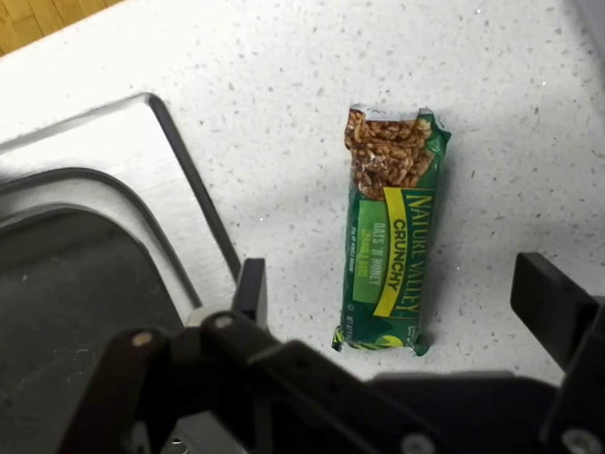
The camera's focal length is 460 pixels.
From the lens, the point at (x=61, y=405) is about 46.8 cm away.
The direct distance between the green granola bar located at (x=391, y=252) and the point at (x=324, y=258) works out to 4.4 cm.
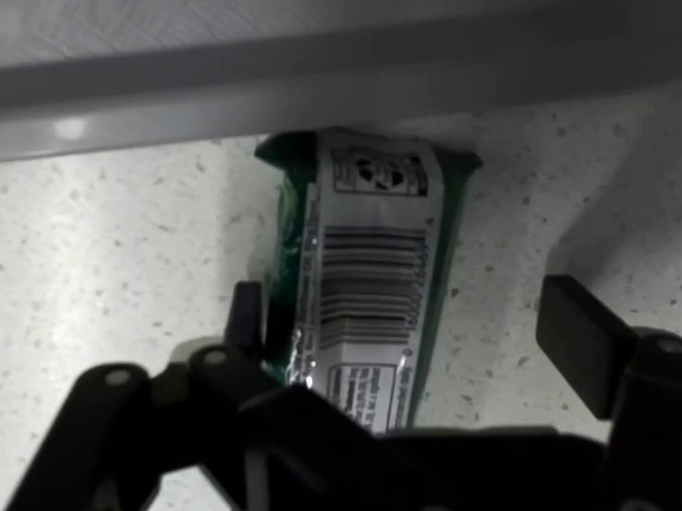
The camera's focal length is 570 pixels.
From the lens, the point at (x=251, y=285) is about 15.2 cm away.
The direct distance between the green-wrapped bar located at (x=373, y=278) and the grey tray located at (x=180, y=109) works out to 6.0 cm.
